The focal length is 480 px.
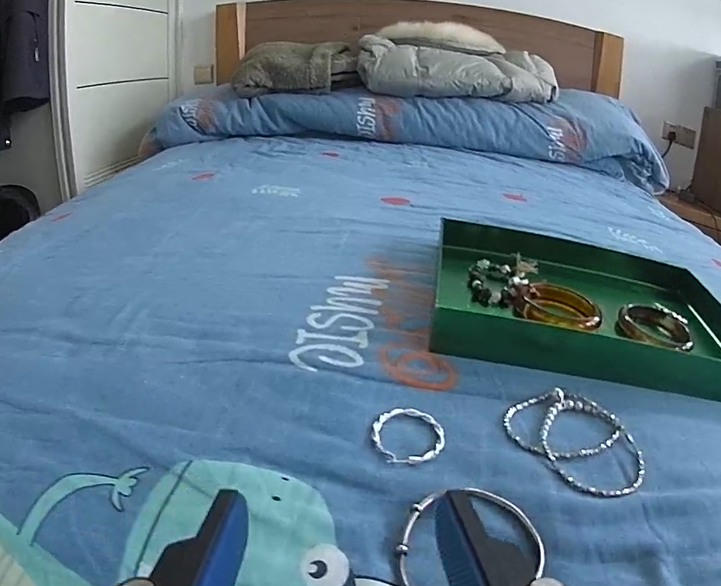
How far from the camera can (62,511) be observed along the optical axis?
188mm

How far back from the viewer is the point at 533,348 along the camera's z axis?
304 millimetres

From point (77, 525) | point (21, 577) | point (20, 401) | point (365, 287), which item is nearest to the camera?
point (21, 577)

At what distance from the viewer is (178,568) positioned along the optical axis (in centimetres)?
7.4

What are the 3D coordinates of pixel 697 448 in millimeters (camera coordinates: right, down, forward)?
(220, 89, 238)

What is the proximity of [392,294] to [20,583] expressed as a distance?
0.34 meters

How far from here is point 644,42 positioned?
1.51 metres

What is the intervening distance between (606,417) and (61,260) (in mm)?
576

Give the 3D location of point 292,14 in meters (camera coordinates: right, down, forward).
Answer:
(-0.249, -1.110, 1.625)

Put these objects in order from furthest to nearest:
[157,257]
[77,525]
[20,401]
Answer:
[157,257], [20,401], [77,525]

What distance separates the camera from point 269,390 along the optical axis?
27.9 cm

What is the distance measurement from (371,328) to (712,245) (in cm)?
84.8

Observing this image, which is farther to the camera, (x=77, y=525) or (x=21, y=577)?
(x=77, y=525)

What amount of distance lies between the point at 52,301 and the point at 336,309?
27.9 cm

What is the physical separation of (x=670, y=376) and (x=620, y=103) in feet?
5.16

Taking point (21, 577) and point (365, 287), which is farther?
point (365, 287)

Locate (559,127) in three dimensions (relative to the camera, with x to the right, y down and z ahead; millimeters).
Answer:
(584, -507, 1265)

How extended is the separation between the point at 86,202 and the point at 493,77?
1.10 meters

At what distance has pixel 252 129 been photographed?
1.31 metres

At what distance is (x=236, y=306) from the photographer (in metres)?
0.38

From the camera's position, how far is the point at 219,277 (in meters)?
0.43

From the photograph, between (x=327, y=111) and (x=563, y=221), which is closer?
(x=563, y=221)

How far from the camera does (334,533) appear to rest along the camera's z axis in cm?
19.3
